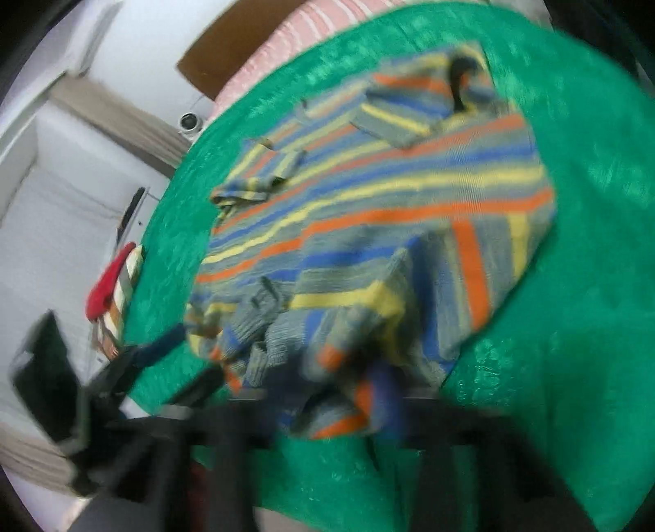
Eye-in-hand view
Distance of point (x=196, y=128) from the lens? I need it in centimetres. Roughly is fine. 165 cm
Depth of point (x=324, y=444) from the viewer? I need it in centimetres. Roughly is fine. 13 cm
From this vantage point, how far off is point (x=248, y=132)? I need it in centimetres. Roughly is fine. 46 cm
